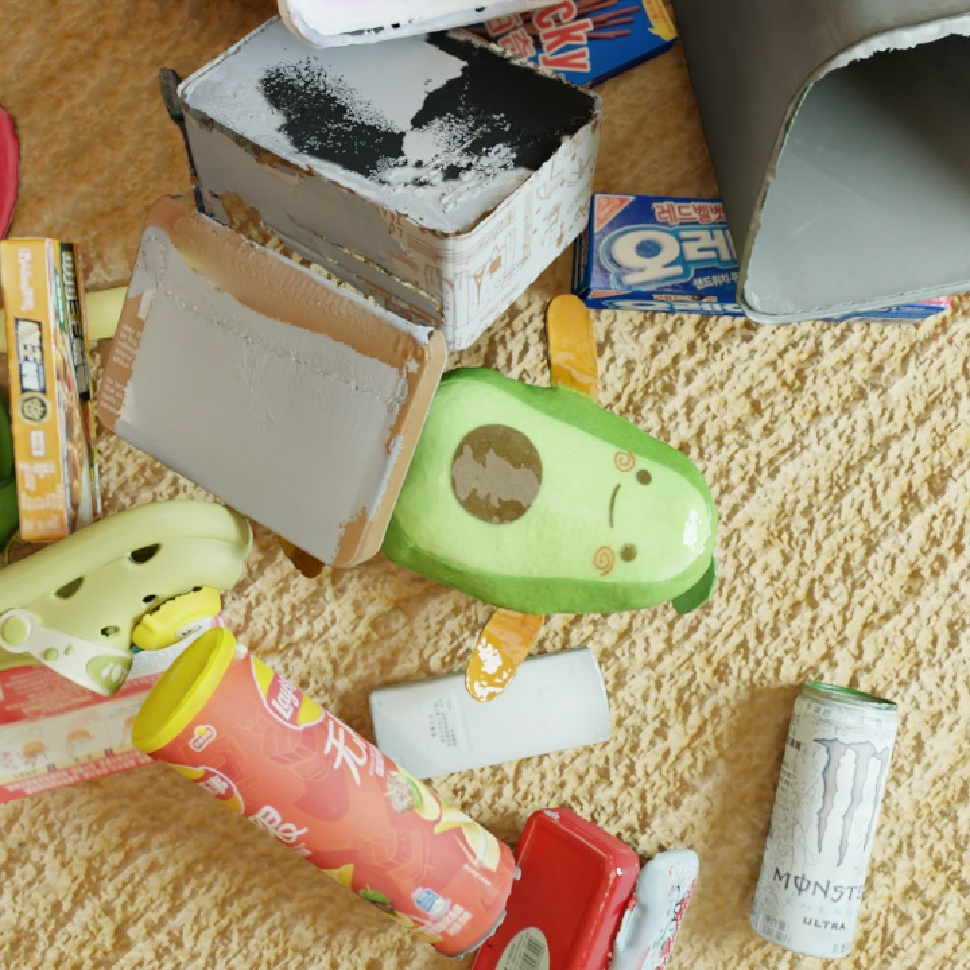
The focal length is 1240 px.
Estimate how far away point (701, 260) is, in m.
0.671
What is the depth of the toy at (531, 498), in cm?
67.5
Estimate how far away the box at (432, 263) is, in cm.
61.2
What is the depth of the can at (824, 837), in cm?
70.7
